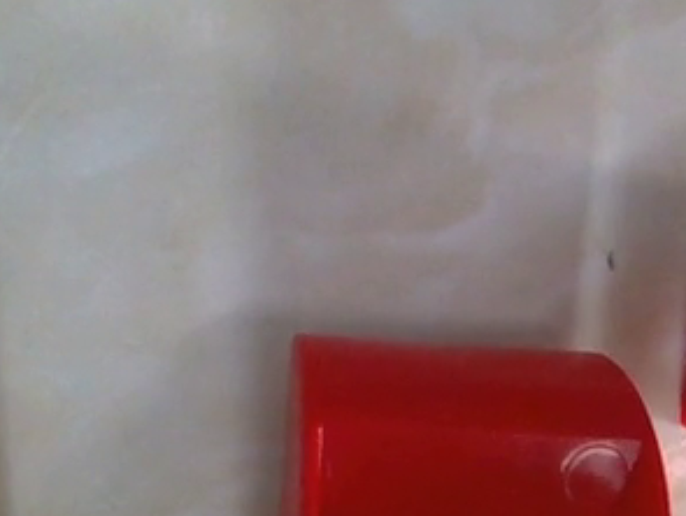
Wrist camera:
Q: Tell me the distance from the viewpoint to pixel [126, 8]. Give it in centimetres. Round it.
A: Somewhere near 9 centimetres.
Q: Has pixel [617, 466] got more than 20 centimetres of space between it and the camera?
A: No
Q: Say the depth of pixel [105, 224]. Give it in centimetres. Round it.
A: It's 9 centimetres away.
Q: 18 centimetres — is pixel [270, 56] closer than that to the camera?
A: Yes
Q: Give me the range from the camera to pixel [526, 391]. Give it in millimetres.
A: It's roughly 84 millimetres from the lens.
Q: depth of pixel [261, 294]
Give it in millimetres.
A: The camera is 93 millimetres from pixel [261, 294].
